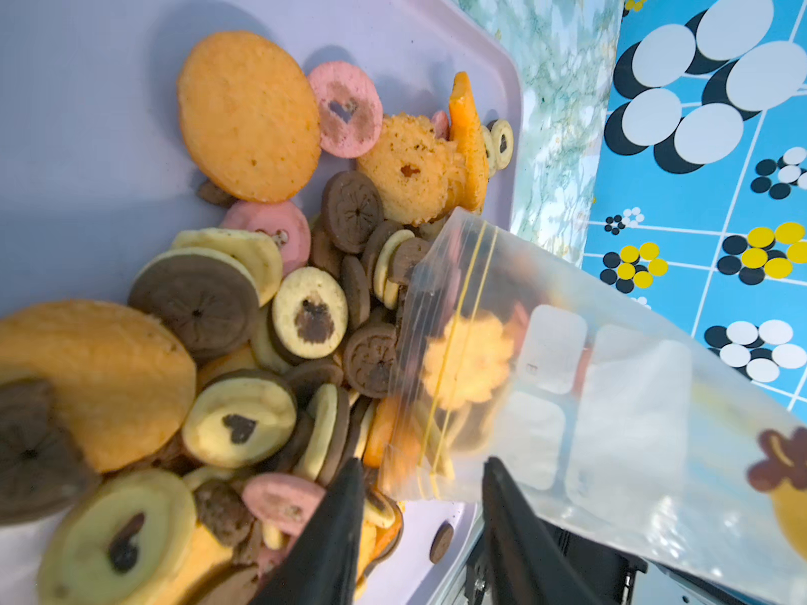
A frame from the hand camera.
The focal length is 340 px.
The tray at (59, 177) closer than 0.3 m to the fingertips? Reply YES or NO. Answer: YES.
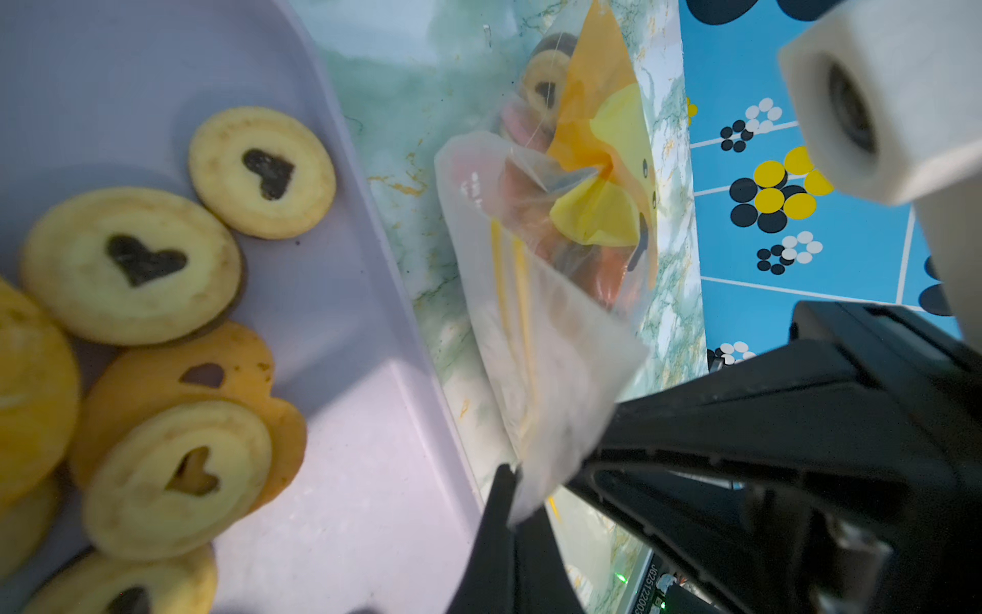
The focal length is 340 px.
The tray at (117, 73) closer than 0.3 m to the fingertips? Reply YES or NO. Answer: YES.
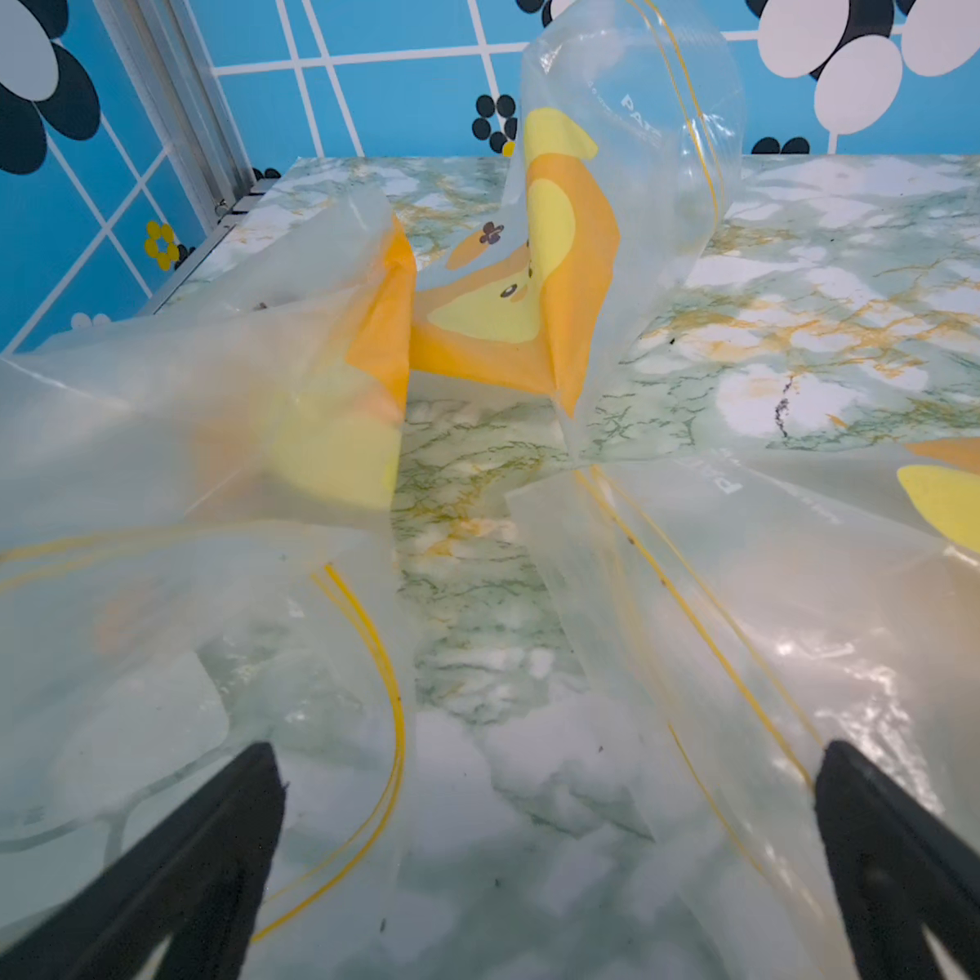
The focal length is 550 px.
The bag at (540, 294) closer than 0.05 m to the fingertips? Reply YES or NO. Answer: NO.
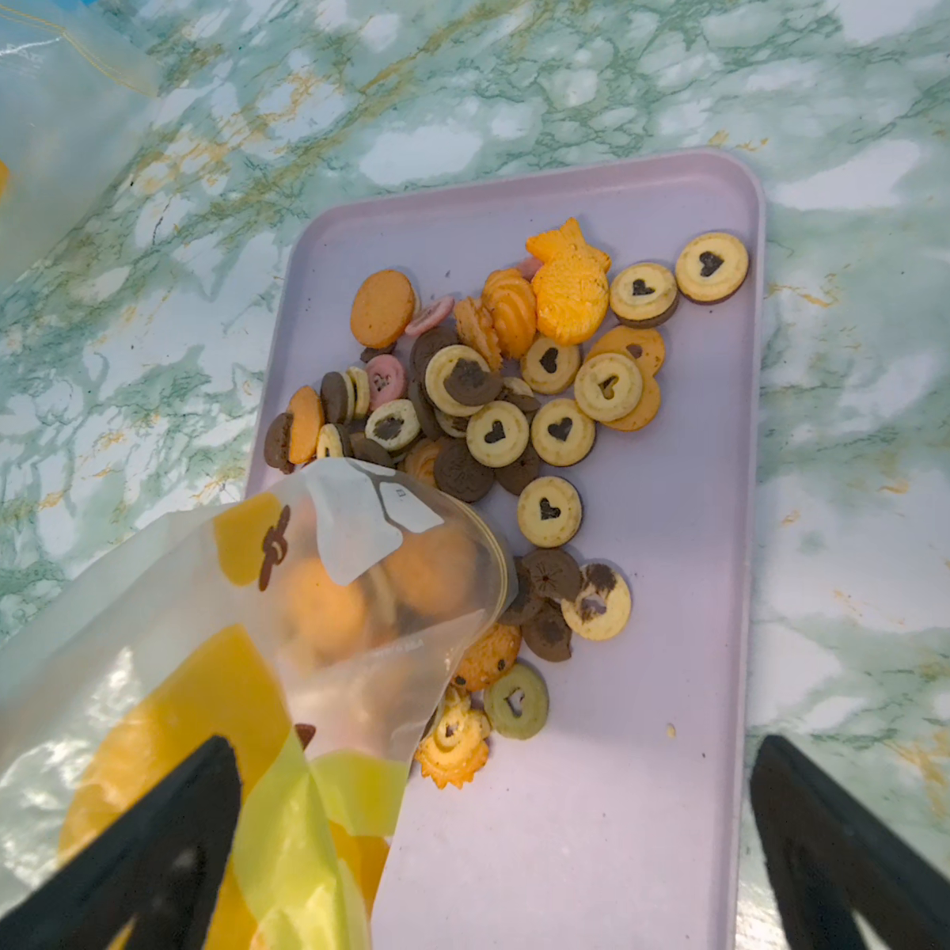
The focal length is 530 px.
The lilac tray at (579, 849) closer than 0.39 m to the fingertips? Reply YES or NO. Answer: YES.
